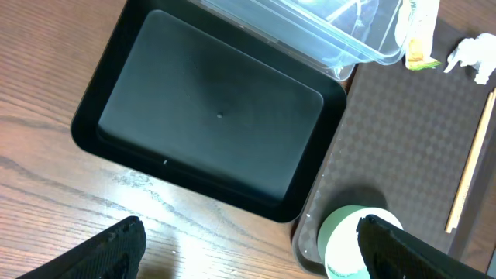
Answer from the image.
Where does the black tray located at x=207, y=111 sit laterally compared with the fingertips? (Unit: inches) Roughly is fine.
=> 2 inches to the left
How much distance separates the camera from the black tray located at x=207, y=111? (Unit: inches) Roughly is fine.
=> 12 inches
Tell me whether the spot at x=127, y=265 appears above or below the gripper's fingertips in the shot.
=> below
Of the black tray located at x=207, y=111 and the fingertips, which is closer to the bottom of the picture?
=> the fingertips
